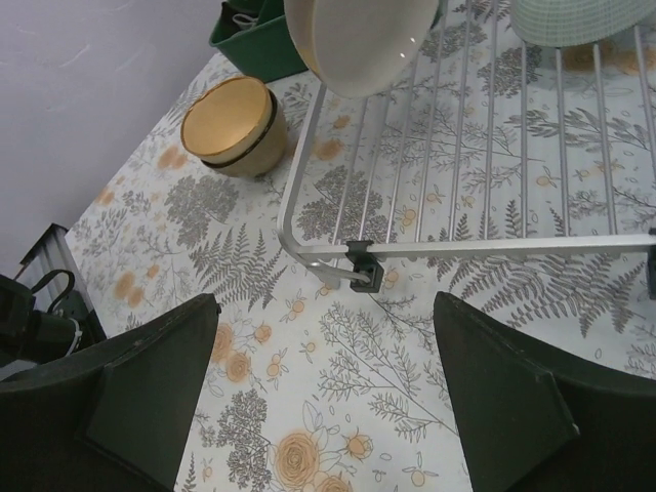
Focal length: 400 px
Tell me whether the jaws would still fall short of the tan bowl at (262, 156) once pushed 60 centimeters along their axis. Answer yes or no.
no
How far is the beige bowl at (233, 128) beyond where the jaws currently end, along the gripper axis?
29.8 centimeters
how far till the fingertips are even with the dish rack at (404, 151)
24.7 centimeters
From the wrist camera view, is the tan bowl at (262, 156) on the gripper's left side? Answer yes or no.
yes
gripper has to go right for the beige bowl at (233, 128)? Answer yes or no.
no
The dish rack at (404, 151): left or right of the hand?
right
